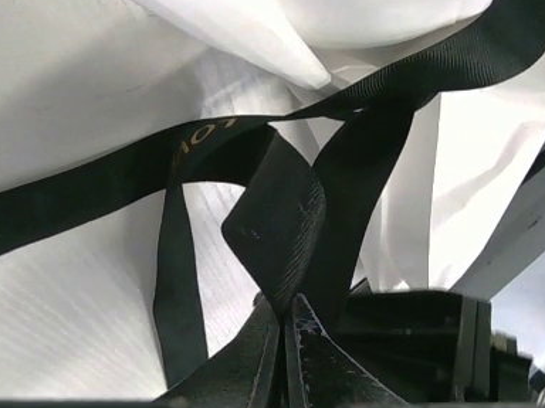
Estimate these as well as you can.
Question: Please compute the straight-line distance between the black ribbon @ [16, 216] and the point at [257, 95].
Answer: roughly 9.5 centimeters

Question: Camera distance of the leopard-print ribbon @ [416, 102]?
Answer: This image doesn't seem to have a leopard-print ribbon in it.

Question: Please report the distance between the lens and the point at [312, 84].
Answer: Close to 16.5 centimeters.

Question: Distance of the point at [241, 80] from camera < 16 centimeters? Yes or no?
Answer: No

